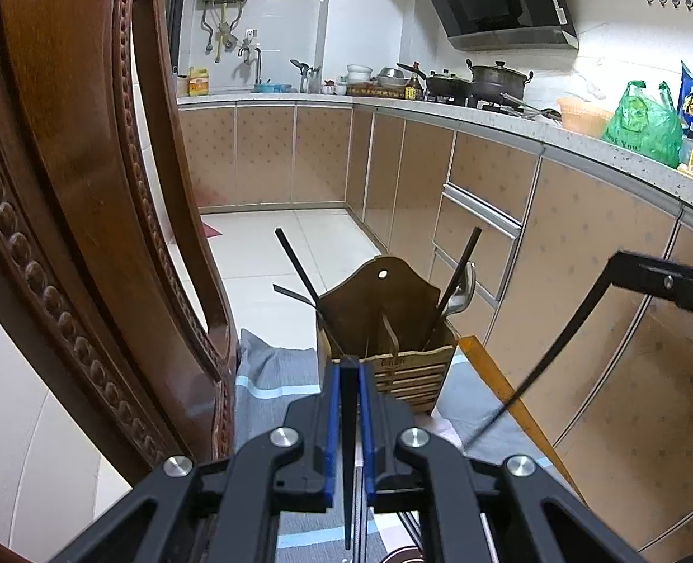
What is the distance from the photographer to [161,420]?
18.6 centimetres

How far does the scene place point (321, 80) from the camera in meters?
2.047

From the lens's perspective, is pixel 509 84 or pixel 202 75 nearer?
pixel 509 84

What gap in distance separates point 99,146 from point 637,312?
2.689 feet

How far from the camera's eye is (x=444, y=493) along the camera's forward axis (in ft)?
0.173

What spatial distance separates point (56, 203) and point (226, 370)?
0.900 ft

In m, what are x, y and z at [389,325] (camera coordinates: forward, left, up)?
(0.361, -0.045, -0.047)

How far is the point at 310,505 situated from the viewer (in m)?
0.061

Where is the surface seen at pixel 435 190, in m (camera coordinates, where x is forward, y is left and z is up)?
(1.229, -0.335, 0.340)

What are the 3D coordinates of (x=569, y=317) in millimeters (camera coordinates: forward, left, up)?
(688, -527, -84)

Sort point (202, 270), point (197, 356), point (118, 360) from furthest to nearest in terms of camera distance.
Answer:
point (202, 270), point (197, 356), point (118, 360)

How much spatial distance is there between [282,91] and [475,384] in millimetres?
2148

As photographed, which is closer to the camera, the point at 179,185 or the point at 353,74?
the point at 179,185

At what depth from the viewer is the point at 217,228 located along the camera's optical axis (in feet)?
6.448

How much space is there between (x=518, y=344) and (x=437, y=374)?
0.625 m

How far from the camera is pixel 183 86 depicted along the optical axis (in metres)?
1.938

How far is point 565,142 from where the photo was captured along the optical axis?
24.26 inches

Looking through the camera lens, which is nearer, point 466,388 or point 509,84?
point 466,388

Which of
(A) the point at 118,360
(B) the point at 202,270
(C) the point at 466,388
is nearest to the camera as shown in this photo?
(A) the point at 118,360

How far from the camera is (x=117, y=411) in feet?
0.447

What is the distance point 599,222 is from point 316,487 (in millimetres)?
774

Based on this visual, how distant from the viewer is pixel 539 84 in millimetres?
1199

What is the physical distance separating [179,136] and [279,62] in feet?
7.786
